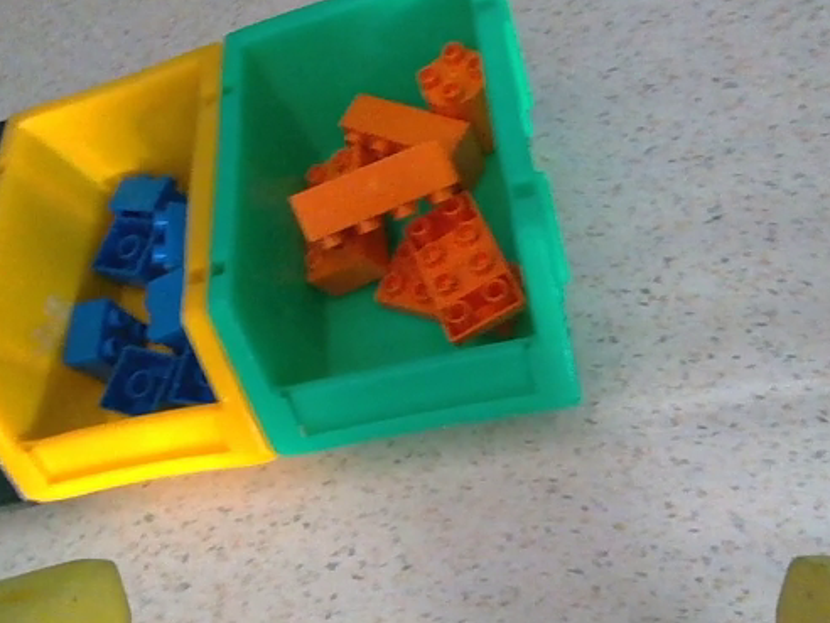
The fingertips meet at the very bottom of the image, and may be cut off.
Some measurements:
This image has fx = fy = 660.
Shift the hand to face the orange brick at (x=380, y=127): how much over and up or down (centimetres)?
It needs 3.0 cm to the left and 3.0 cm up.
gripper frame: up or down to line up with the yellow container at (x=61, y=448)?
In the gripper's frame, the vertical direction toward the yellow container at (x=61, y=448) is down.
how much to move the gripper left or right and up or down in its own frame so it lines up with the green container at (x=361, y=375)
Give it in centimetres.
The in-plane displacement from the gripper axis to the green container at (x=361, y=375) amounts to 3.1 cm to the left and 4.3 cm down.
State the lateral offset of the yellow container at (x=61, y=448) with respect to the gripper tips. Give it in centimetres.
15.9 cm to the left or so.
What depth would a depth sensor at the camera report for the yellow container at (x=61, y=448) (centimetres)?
27.1 cm from the camera.
